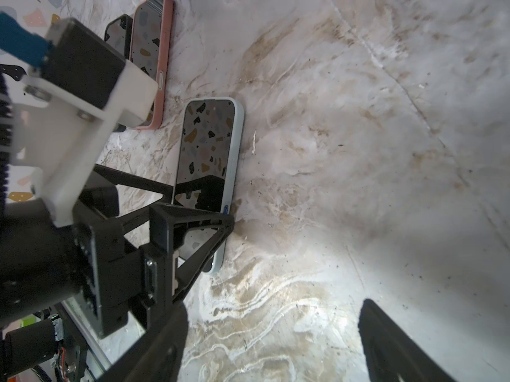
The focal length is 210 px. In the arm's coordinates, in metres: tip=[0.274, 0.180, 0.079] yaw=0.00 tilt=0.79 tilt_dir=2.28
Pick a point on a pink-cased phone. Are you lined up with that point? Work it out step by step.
Pink-cased phone: at (143, 57)
Going straight down, the gripper lands at: (323, 275)
Offset right in the image: about -0.220 m
Offset up in the image: about 0.222 m
Image right, in the arm's axes = (cos(yaw), sin(yaw)) = (cos(0.00), sin(0.00)) = (1.000, 0.000)
Image up, in the arm's axes = (-sin(yaw), cos(yaw)) = (0.000, 1.000)
Move = offset right * image right + offset up * image up = -0.220 * (1.000, 0.000) + 0.222 * (0.000, 1.000) = (-0.220, 0.222) m
Target = tip + move = (0.274, 0.180) + (-0.220, 0.222) = (0.054, 0.402) m
Distance to move = sqrt((-0.220)^2 + 0.222^2) = 0.313 m
Lined up (within 0.02 m)? 0.313 >= 0.02, so no
